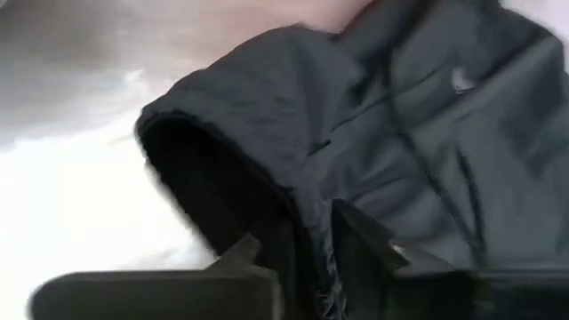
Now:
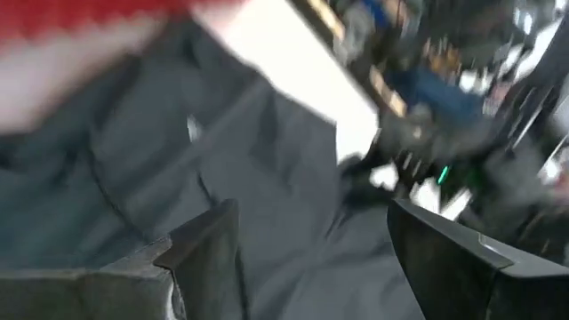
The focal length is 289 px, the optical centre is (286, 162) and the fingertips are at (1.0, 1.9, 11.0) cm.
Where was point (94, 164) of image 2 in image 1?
[389, 88]
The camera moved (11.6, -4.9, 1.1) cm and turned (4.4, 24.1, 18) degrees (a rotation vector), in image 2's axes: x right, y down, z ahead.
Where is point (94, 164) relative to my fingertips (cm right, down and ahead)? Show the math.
Same point in image 1: (389, 88)
Lens distortion: small
Without the rotation = (389, 88) rotated by (-4.4, -24.1, -18) degrees = (242, 106)
Shift in x = 242 − 94 = 148 px
Pixels from centre = 242 − 286 = -44 px
Depth = (focal length × move right − pixels from centre × move ahead) / shift = (289 × 11.6 − (-44) × 1.1) / 148 = (3352.4 − (-48.4)) / 148 = 3400.8 / 148 = 23.0 cm
Right of the camera ≈ -15.5 cm
Down from the camera ≈ 0.2 cm
Offset = (right, down, depth) − fingertips = (-15.5, 0.2, 23.0) − (1.0, 1.9, 11.0) = (-16.5, -1.7, 12.0) cm
Would closing now pinch that exact spot? no
